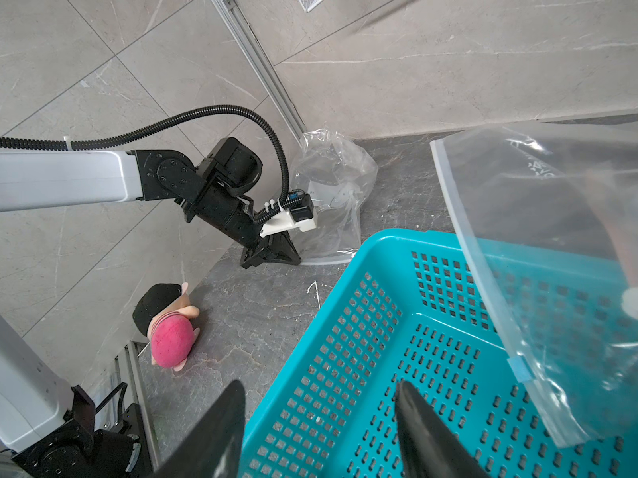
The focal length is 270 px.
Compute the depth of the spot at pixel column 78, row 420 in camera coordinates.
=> 36.2 centimetres
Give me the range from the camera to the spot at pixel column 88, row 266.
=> 60.8 centimetres
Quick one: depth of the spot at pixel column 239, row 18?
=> 68.3 centimetres
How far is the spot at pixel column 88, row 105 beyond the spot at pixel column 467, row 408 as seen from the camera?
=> 31.8 centimetres
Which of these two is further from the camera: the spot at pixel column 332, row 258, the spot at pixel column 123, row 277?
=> the spot at pixel column 123, row 277
